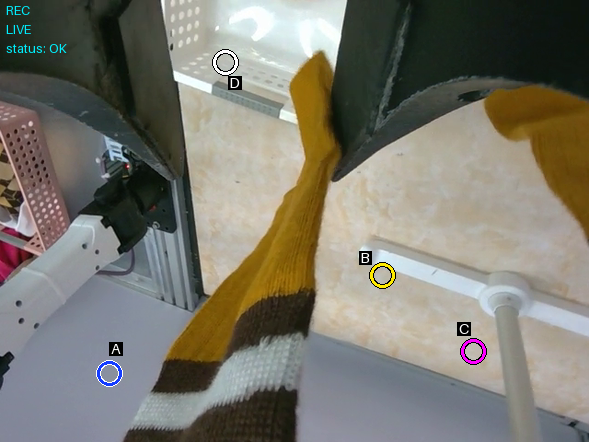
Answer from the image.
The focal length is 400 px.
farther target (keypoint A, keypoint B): keypoint A
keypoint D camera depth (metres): 0.459
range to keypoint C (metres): 0.628
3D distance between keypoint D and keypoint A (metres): 0.592
